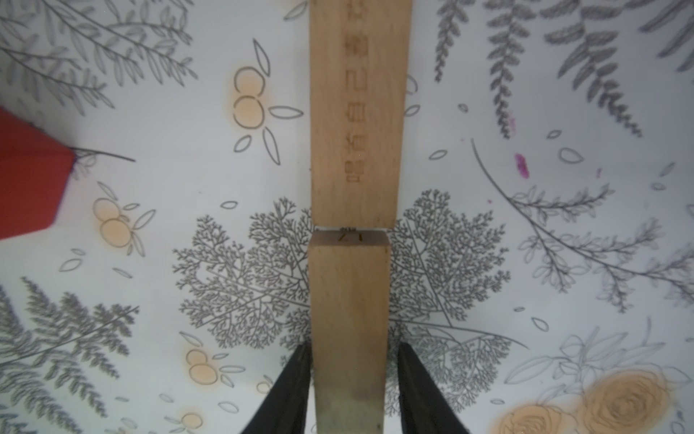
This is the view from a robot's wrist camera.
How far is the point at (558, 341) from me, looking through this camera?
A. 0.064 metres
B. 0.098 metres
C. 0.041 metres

B. 0.098 metres

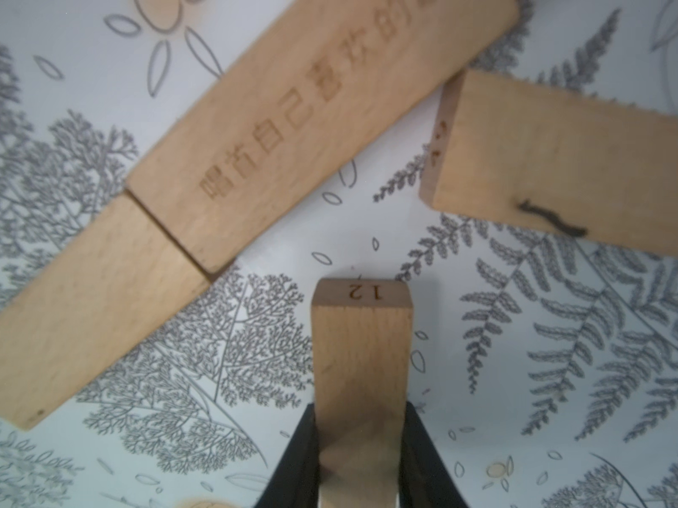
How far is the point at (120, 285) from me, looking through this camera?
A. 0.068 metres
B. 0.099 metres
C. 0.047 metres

A. 0.068 metres

